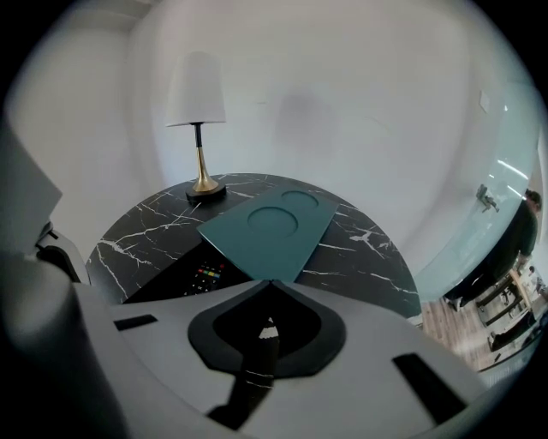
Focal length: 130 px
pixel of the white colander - not in frame
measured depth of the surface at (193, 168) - 653 mm
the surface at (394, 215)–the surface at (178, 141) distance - 1209 mm
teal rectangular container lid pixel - (269, 224)
